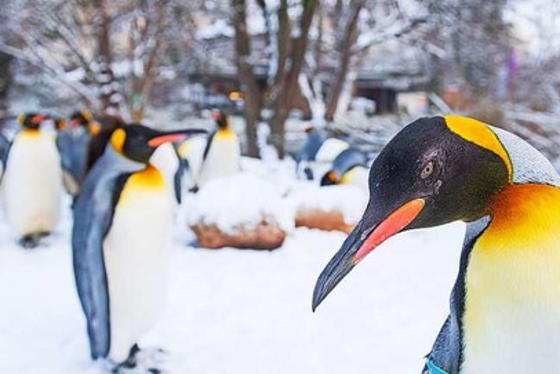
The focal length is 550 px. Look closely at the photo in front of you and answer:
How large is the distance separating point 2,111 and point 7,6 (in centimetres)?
664

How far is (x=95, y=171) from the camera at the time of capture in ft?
6.35

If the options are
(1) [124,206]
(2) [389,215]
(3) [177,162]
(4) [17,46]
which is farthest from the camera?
(4) [17,46]

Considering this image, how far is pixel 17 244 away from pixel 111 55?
580 cm

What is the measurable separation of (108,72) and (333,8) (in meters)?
5.09

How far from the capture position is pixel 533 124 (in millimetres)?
6986

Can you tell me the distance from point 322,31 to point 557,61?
15.2ft

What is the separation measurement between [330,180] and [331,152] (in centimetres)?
143

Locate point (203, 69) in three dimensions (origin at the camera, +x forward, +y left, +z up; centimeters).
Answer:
(1185, 162, 249)

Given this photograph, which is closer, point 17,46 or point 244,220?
point 244,220

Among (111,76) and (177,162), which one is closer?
(177,162)

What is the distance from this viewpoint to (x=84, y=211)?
1883 millimetres

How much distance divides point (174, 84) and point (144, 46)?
5.20 meters

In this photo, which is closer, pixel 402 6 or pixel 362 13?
pixel 402 6

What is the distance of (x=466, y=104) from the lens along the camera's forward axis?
803 cm

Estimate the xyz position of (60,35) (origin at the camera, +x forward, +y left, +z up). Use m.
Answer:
(9.90, 3.86, 2.66)

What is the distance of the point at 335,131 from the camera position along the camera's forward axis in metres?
7.41

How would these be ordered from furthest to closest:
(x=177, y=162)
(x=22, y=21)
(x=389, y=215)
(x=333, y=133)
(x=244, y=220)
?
(x=22, y=21)
(x=333, y=133)
(x=177, y=162)
(x=244, y=220)
(x=389, y=215)

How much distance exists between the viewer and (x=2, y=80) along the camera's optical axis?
15517 millimetres

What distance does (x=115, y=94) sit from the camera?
29.0 ft

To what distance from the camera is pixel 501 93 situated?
31.3 feet

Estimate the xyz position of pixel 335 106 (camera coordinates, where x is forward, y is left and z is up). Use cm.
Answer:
(961, -98, 139)

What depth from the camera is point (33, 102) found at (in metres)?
15.5
